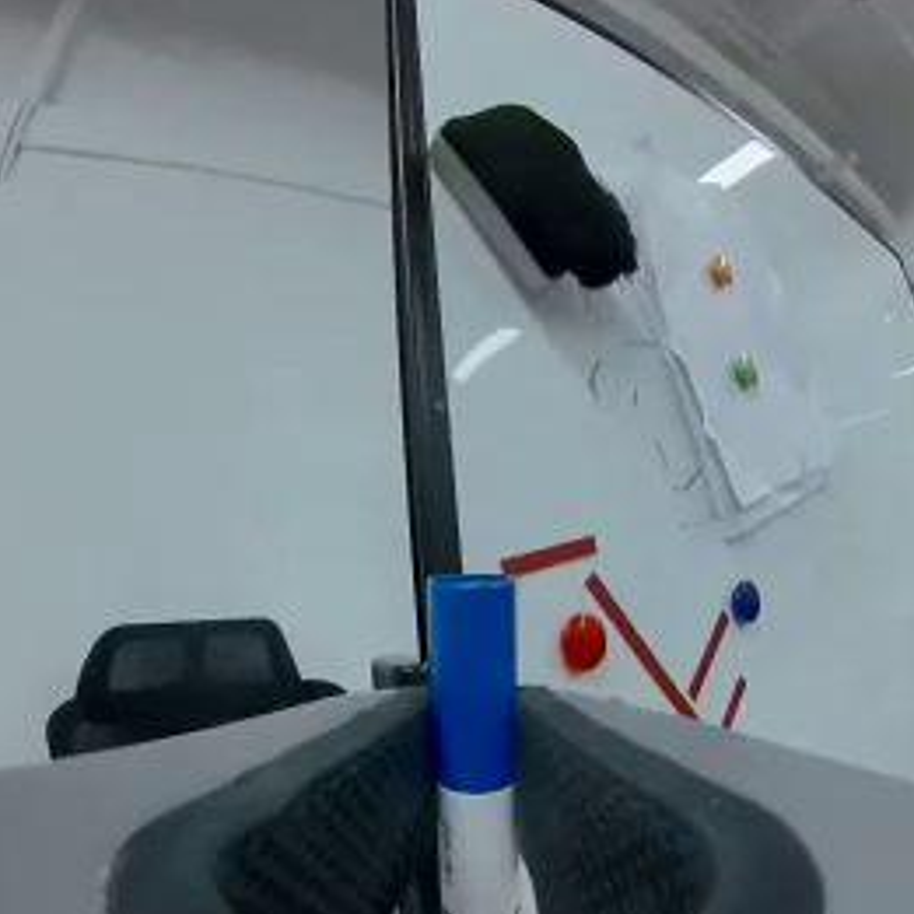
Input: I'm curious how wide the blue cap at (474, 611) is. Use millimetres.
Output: The blue cap at (474, 611) has a width of 17 millimetres.
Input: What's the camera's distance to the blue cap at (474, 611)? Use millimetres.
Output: In this image, the depth of the blue cap at (474, 611) is roughly 101 millimetres.
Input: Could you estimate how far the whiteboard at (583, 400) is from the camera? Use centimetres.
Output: From where the picture was taken, the whiteboard at (583, 400) is about 31.3 centimetres away.
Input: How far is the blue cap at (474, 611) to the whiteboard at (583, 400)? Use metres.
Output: The vector from the blue cap at (474, 611) to the whiteboard at (583, 400) has a length of 0.228 metres.
